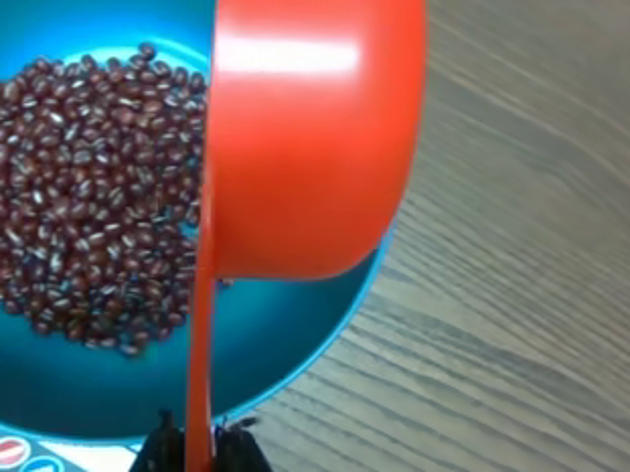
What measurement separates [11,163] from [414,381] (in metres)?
0.188

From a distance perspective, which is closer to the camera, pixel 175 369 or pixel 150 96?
pixel 175 369

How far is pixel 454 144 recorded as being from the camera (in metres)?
0.317

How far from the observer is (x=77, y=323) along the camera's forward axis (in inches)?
8.56

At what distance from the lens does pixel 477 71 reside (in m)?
0.327

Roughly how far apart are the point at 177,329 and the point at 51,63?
0.109 metres

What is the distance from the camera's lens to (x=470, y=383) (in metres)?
0.299

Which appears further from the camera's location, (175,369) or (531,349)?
(531,349)

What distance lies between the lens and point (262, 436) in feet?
0.894

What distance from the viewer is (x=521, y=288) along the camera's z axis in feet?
1.025

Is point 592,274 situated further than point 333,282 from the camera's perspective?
Yes

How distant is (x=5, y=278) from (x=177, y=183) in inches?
2.68

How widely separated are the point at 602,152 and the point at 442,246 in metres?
0.095

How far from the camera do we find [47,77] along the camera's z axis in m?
0.228

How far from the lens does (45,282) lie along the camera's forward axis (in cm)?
21.5

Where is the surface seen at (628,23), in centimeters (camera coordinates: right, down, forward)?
(15.6, -10.7, 35.2)

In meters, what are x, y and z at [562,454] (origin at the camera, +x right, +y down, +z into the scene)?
(0.105, 0.094, 0.304)
